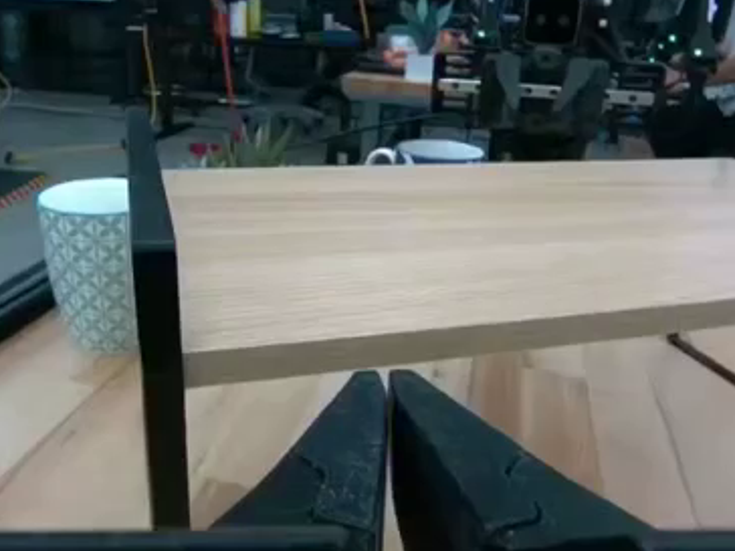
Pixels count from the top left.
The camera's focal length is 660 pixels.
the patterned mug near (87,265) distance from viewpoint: 42.3 cm.
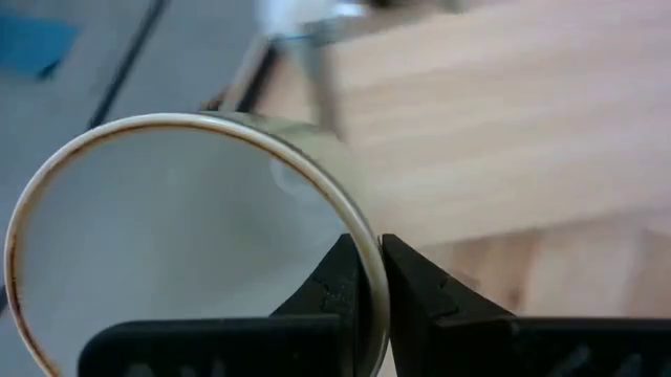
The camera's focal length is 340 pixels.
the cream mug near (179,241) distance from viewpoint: 12.4 cm.
